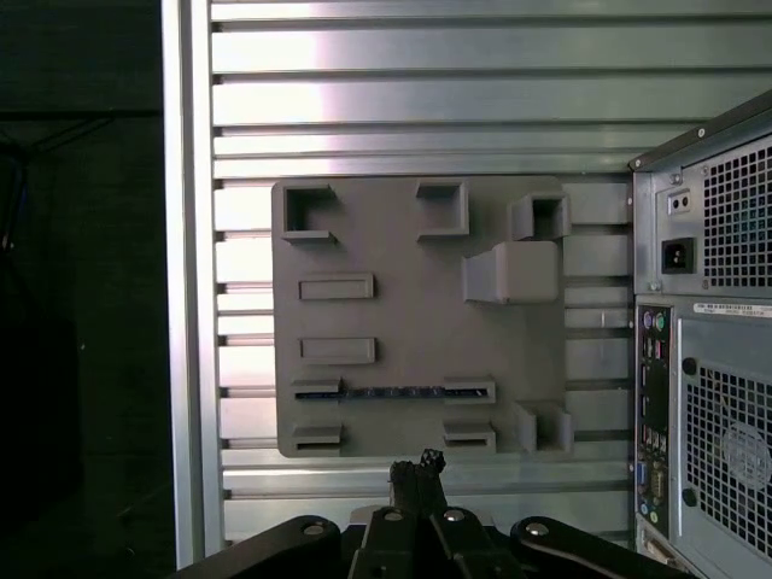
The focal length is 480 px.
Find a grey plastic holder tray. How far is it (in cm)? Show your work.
Pixel: (422, 332)
Opposite edges: (275, 317), (563, 314)
Span in the image = sqrt((563 - 275)**2 + (317 - 314)**2) = 288 px
Physical span ~ 21.6 cm
Distance from the camera = focal length * physical span / span in the image = 480 * 21.6 / 288 = 36.0 cm
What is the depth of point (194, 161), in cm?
36.2
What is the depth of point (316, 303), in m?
0.356
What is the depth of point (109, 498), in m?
1.179
